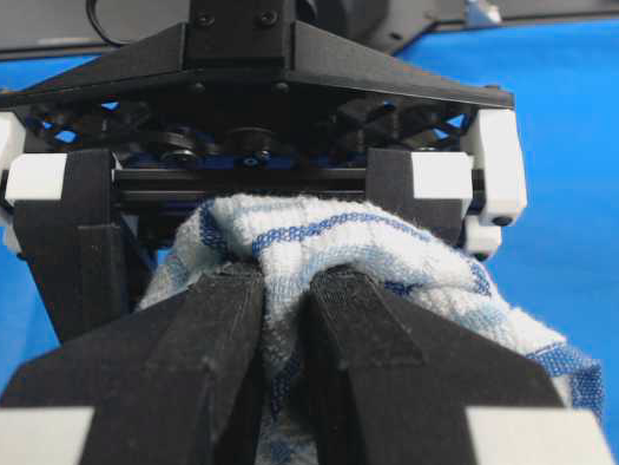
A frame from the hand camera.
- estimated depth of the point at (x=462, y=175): 18 cm
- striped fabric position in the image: (x=361, y=247)
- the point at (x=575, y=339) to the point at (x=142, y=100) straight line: 13 cm
